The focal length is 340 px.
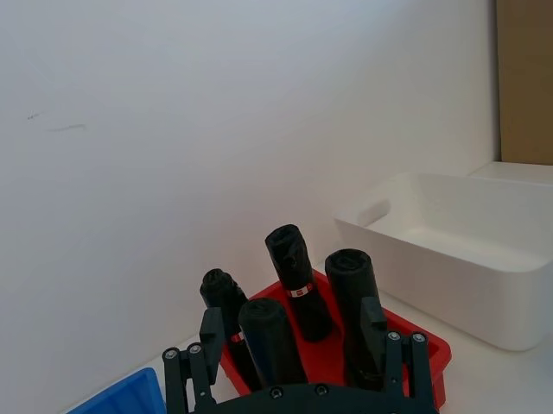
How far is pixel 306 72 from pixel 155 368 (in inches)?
20.18

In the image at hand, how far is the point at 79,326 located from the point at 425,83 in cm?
73.2

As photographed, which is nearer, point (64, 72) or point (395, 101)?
point (64, 72)

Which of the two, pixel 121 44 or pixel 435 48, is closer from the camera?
pixel 121 44

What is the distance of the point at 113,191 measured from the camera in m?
0.447

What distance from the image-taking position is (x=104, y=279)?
460mm

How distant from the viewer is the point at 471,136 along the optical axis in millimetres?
783

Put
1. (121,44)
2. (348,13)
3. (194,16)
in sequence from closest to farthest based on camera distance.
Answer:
(121,44) → (194,16) → (348,13)

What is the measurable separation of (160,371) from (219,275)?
0.773ft

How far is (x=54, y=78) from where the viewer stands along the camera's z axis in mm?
396

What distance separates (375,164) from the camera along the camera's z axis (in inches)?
25.91

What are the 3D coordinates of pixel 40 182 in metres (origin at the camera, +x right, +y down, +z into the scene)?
(-0.286, -0.024, 0.406)

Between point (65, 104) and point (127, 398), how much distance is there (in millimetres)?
351

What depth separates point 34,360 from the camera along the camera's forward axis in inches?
17.13

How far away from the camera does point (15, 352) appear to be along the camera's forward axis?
424mm

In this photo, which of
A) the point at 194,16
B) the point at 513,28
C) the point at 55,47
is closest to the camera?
the point at 55,47

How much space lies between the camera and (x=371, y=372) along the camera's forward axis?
338 millimetres

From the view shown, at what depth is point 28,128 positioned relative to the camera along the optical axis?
0.392m

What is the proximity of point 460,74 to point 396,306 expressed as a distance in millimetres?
542

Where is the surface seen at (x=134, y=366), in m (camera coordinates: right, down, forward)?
(-0.215, 0.246, 0.503)

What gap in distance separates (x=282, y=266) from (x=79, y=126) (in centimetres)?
30.3

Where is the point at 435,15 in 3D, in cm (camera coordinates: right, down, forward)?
(30.8, -36.7, 66.0)

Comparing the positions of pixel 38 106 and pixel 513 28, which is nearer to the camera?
pixel 38 106
